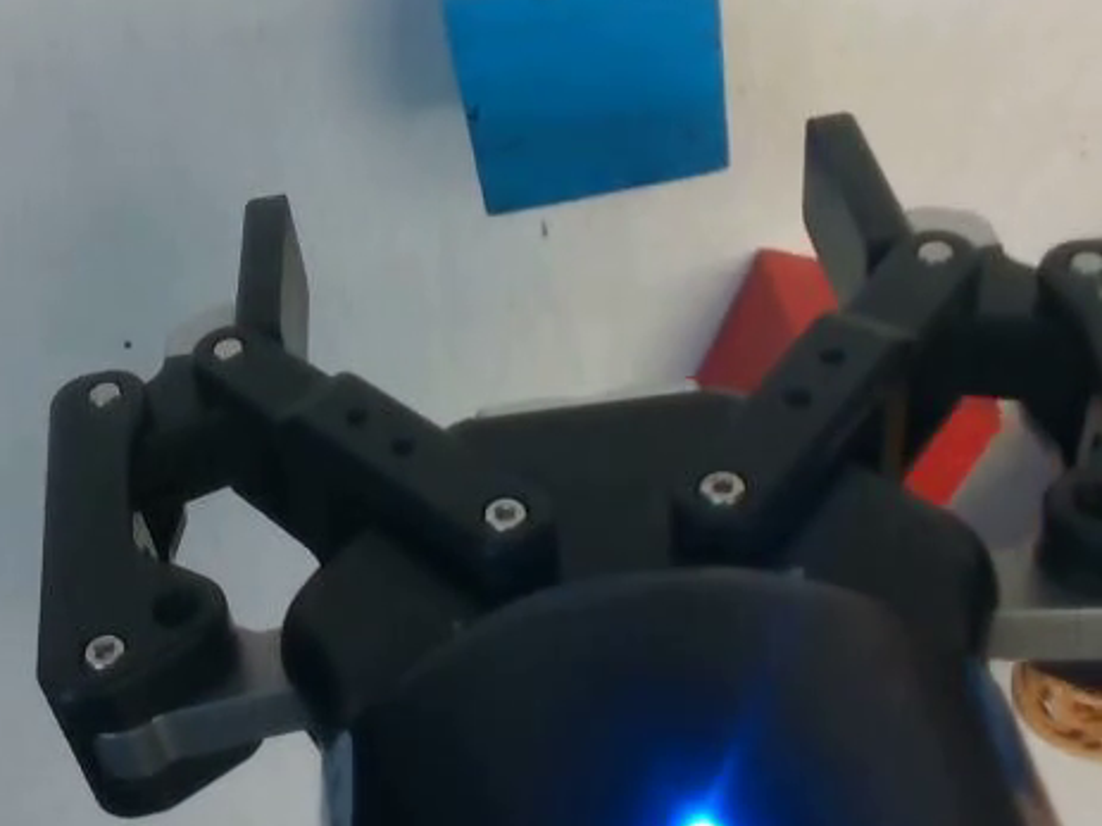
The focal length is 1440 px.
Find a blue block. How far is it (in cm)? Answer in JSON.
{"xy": [581, 24], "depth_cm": 27.1}
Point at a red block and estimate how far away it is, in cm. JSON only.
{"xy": [772, 329], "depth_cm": 34.7}
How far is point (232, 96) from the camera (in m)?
0.34
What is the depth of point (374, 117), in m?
0.34
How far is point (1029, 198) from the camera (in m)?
0.35
